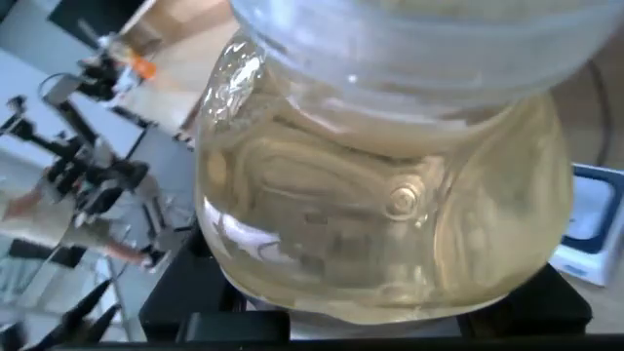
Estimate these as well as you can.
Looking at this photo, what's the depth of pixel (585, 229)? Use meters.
0.33
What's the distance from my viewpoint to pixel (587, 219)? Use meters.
0.33
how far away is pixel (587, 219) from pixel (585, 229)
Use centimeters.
1
